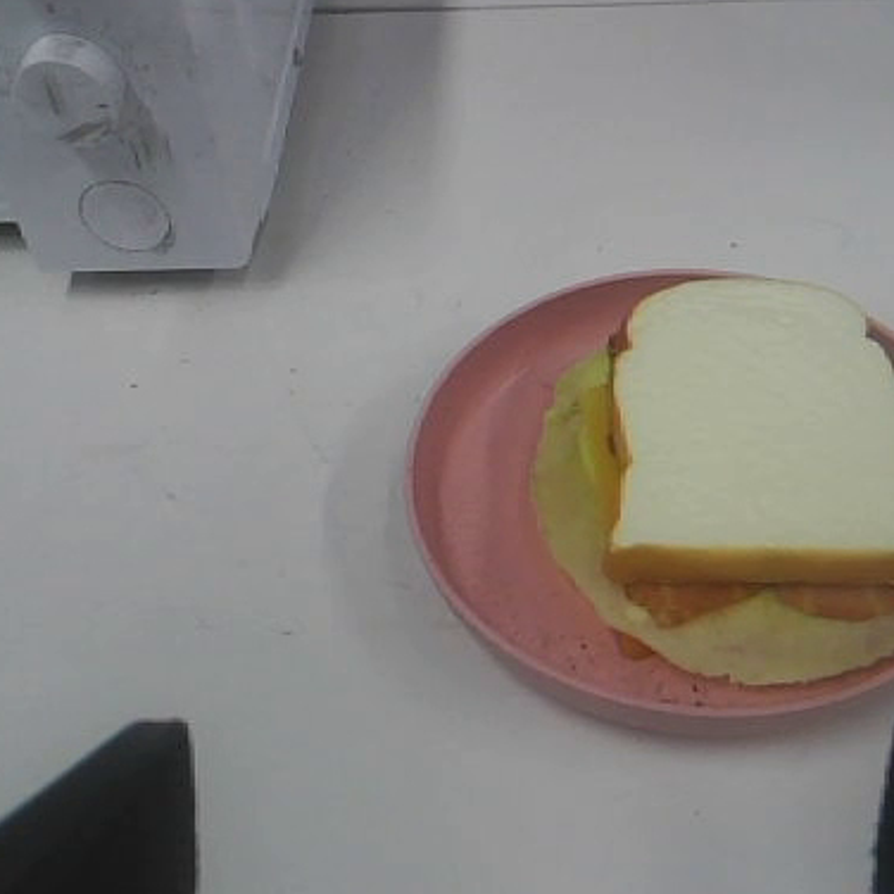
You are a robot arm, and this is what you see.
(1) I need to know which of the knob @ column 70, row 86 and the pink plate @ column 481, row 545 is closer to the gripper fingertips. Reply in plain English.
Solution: Given the knob @ column 70, row 86 and the pink plate @ column 481, row 545, the closer one to the gripper is the pink plate.
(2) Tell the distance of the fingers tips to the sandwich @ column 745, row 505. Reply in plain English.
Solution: Measured at the fingertips, my distance to the sandwich @ column 745, row 505 is 27.4 cm.
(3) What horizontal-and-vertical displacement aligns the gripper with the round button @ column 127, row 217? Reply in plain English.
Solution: The end effector points straight at the round button @ column 127, row 217 after shifting 16.2 cm left and 0.2 cm up.
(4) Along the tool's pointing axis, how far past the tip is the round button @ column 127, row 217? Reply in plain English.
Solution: The along-axis distance from the fingertips to the round button @ column 127, row 217 works out to 40.7 cm.
